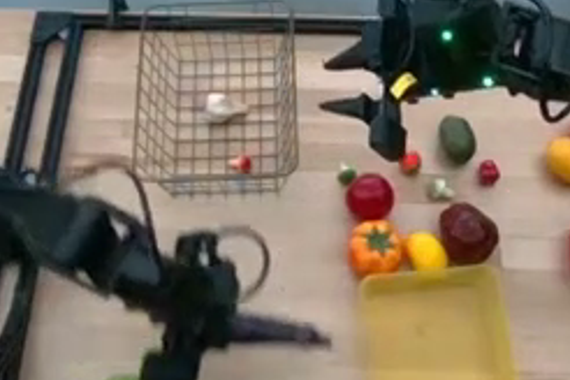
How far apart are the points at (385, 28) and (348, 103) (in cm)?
10.6
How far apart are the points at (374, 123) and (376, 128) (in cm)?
0.6
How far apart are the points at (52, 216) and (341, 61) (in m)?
0.347
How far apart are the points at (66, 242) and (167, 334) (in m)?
0.181
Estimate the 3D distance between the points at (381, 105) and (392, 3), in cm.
11.3
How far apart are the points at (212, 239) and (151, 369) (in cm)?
15.7
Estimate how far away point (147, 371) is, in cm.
78.6
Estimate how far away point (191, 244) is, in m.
0.861
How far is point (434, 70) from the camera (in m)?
0.741
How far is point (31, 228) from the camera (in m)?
0.685
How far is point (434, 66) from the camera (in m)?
0.743
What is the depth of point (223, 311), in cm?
77.1
